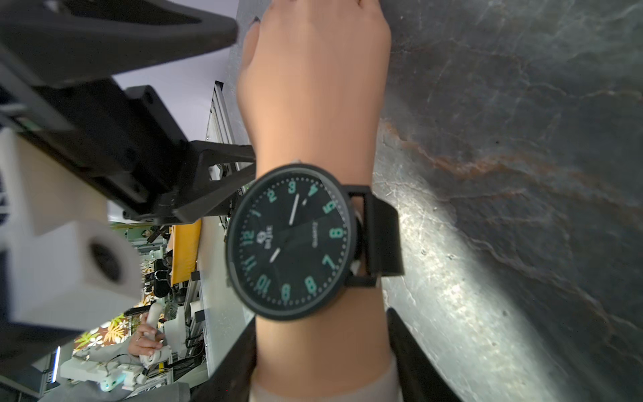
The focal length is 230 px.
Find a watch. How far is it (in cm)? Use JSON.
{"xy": [290, 240], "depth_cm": 7.3}
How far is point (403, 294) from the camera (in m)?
0.142
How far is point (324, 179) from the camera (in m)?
0.073
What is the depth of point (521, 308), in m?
0.097
